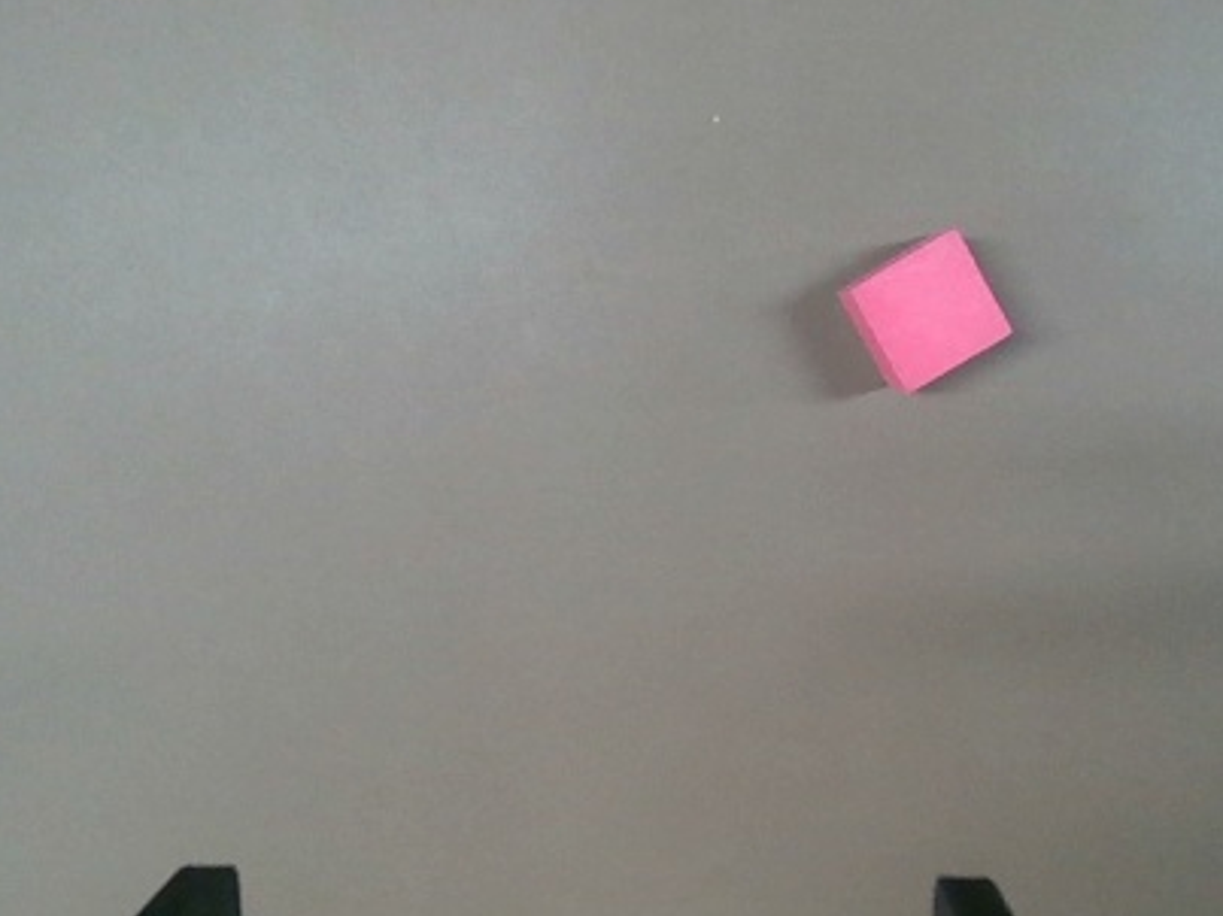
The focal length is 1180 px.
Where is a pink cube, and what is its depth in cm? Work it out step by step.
Position in the image: (927, 310)
Opposite edges: (868, 344), (984, 278)
Apparent span = sqrt((984 - 868)^2 + (344 - 278)^2) = 133 px
Physical span: about 6.4 cm
Distance = focal length * physical span / apparent span = 1180 * 6.4 / 133 = 56.8 cm
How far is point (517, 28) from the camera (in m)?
0.617
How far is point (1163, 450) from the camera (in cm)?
63.5
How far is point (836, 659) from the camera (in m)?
0.662
